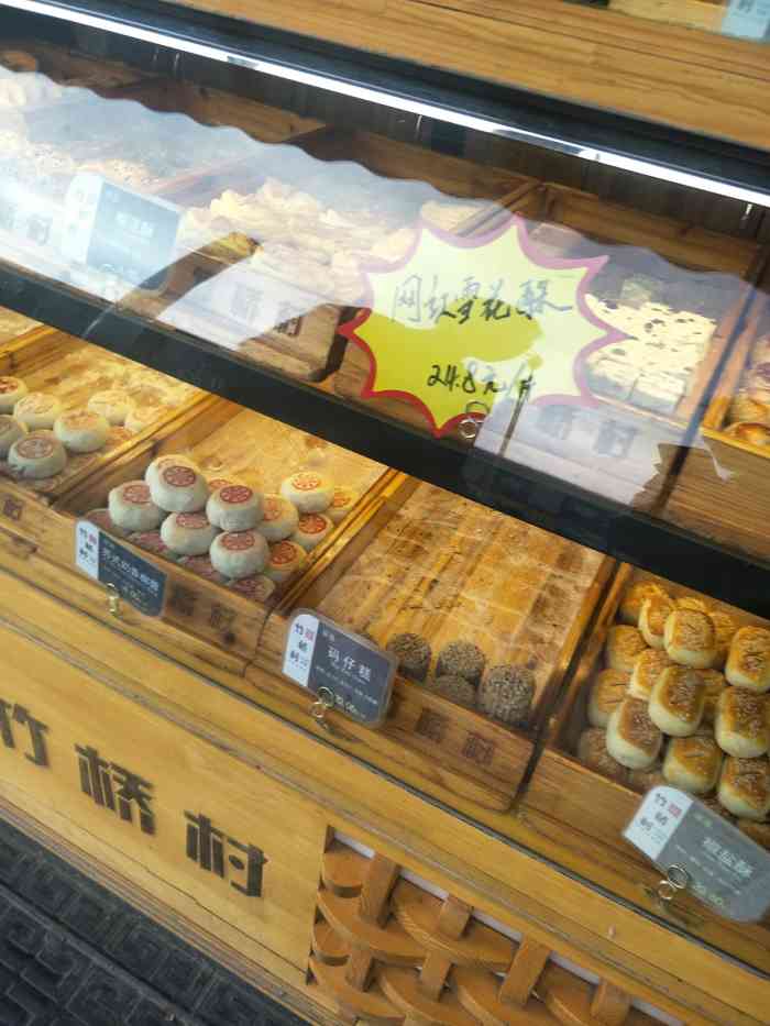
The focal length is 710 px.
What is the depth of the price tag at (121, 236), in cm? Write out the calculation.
Endpoints: (65, 209), (176, 254)
Actual size ~ 9.8 cm
Size in pixels = sqrt((176 - 65)**2 + (254 - 209)**2) = 120 px
Distance = focal length * actual size / size in pixels = 710 * 9.8 / 120 = 58.0 cm
